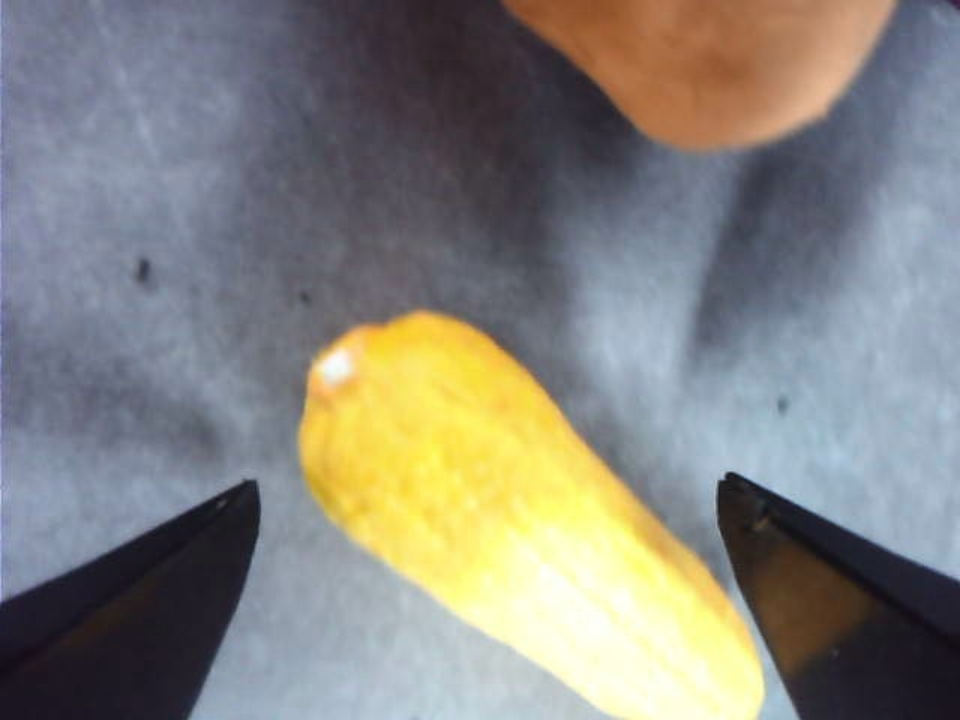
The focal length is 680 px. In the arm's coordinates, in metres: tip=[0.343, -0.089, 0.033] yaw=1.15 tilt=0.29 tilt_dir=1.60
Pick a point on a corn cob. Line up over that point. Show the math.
Corn cob: pixel (510, 555)
Spot straight below the gripper: (491, 498)
Offset right in the image ≈ -0.002 m
Offset up in the image ≈ -0.002 m
Image right, in the arm's axes = (cos(yaw), sin(yaw)) = (cos(1.15), sin(1.15)) = (0.408, 0.913)
Image up, in the arm's axes = (-sin(yaw), cos(yaw)) = (-0.913, 0.408)
Move = offset right * image right + offset up * image up = -0.002 * (0.408, 0.913) + (-0.002) * (-0.913, 0.408) = (0.001, -0.003) m
Goal = tip + move = (0.343, -0.089) + (0.001, -0.003) = (0.344, -0.092) m
Length of the move = sqrt(0.001^2 + (-0.003)^2) = 0.003 m
Lined up before the move (within 0.02 m)? 0.003 < 0.02, so yes
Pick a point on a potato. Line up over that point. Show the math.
Potato: pixel (705, 68)
Spot straight below the gripper: (491, 498)
Offset right in the image ≈ 0.024 m
Offset up in the image ≈ 0.074 m
Image right, in the arm's axes = (cos(yaw), sin(yaw)) = (cos(1.15), sin(1.15)) = (0.408, 0.913)
Image up, in the arm's axes = (-sin(yaw), cos(yaw)) = (-0.913, 0.408)
Move = offset right * image right + offset up * image up = 0.024 * (0.408, 0.913) + 0.074 * (-0.913, 0.408) = (-0.058, 0.052) m
Goal = tip + move = (0.343, -0.089) + (-0.058, 0.052) = (0.285, -0.037) m
Length of the move = sqrt((-0.058)^2 + 0.052^2) = 0.078 m
Lined up before the move (within 0.02 m)? 0.078 >= 0.02, so no
